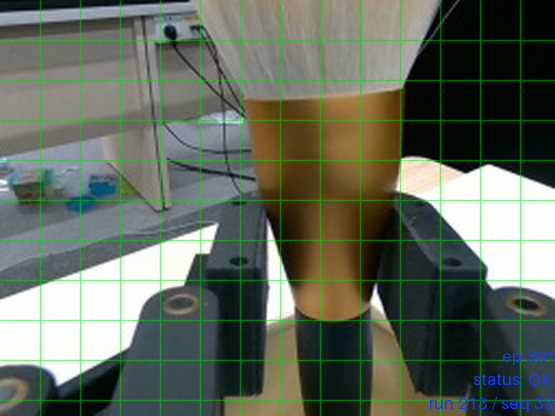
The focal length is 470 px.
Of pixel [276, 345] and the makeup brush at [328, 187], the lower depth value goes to the makeup brush at [328, 187].
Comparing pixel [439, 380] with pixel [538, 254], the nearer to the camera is pixel [439, 380].
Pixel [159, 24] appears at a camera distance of 141 cm.
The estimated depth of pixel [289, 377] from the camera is 15 cm.
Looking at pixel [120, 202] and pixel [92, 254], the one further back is pixel [120, 202].
